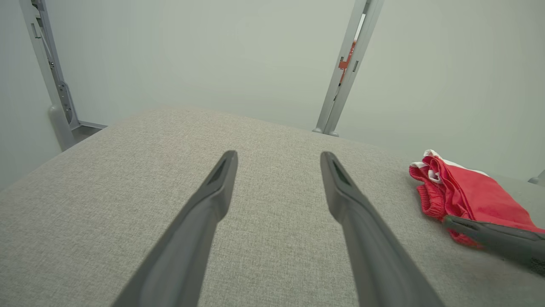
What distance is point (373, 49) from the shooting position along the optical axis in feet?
2.130

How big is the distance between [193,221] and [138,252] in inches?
6.52

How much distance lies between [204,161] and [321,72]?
549 mm

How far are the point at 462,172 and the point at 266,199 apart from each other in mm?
309

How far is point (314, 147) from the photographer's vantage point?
0.392m

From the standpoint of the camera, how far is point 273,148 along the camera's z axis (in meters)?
0.360

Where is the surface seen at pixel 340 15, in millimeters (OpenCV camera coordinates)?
(203, -392, 612)

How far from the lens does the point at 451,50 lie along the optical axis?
62.9 cm

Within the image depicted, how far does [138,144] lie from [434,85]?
2.830 ft

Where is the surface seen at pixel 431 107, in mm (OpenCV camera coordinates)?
(565, -142, 726)

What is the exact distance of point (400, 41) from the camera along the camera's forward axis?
0.631 meters

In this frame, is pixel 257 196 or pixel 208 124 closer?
pixel 257 196

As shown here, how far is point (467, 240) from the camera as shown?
9.46 inches

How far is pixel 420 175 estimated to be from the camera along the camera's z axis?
0.324 m

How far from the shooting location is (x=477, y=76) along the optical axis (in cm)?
66.0

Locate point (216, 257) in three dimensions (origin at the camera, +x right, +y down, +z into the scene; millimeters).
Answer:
(-52, 102, 191)

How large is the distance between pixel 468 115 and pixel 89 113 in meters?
1.477

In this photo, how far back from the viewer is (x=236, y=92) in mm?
754

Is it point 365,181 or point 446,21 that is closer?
point 365,181

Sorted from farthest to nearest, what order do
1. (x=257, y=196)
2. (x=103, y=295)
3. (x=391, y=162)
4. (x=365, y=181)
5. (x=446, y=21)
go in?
(x=446, y=21), (x=391, y=162), (x=365, y=181), (x=257, y=196), (x=103, y=295)

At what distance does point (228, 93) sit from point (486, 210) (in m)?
0.721

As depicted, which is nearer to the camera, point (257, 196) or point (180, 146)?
point (257, 196)

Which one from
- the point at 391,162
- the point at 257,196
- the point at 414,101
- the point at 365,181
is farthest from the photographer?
the point at 414,101
